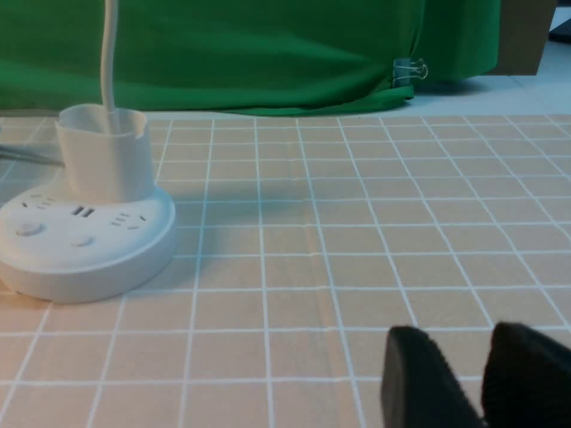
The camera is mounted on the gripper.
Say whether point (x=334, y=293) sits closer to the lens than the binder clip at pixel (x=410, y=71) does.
yes
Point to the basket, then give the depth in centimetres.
no basket visible
